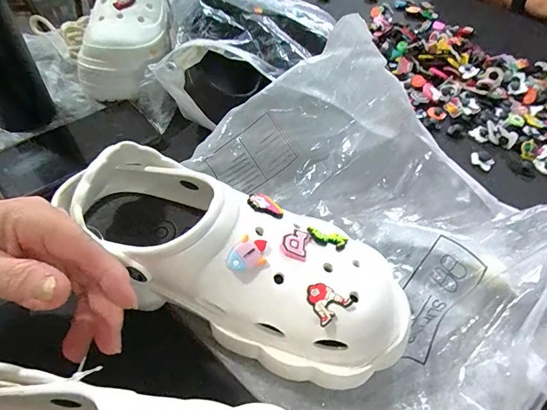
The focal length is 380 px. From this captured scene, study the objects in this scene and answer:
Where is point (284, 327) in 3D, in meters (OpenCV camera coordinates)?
(0.007, 0.077, 0.241)

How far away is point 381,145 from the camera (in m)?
0.40

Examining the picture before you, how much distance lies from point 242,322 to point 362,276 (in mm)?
84

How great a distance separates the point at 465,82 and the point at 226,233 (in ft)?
1.47

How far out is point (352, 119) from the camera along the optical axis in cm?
37.6

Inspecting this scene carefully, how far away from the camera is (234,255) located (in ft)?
0.77

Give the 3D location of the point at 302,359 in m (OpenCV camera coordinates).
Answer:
(0.018, 0.099, 0.246)

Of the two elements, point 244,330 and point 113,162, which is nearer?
point 244,330

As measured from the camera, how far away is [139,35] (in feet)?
1.43

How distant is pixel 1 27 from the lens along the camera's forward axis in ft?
1.12

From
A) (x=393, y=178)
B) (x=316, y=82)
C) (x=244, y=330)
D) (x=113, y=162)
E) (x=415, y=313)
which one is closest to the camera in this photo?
(x=244, y=330)

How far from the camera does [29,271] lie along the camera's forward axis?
19.7 cm

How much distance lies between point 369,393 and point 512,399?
0.10 metres

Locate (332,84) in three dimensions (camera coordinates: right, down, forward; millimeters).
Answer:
(55, -113, 359)

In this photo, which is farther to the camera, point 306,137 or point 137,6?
point 137,6

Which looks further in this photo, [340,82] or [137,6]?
[137,6]

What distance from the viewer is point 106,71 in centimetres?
44.0

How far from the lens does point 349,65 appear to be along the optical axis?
0.35 metres

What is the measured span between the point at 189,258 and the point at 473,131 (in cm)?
40.5

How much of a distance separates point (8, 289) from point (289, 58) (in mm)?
324

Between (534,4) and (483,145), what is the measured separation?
410 mm

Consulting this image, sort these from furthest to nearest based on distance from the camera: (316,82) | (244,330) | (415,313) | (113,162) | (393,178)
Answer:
(393,178)
(316,82)
(415,313)
(113,162)
(244,330)

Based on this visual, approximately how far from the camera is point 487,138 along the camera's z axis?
18.40 inches
